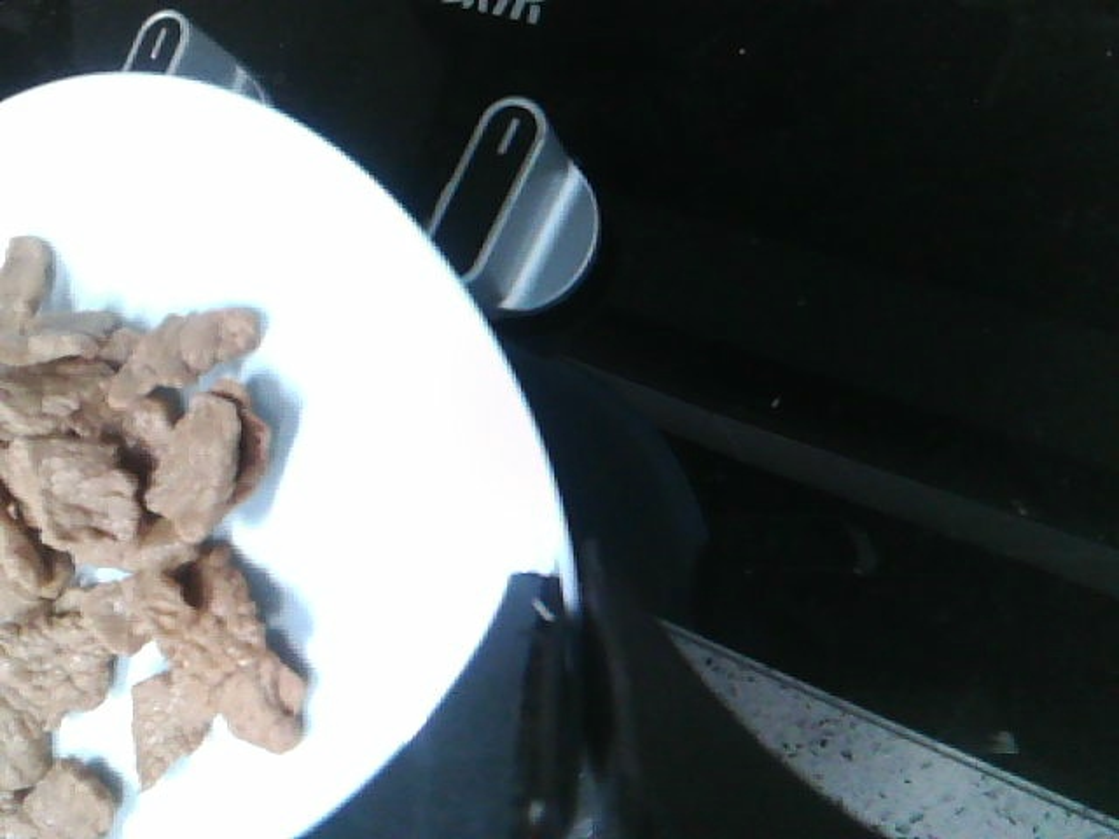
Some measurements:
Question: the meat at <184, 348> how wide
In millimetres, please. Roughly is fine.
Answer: 12 mm

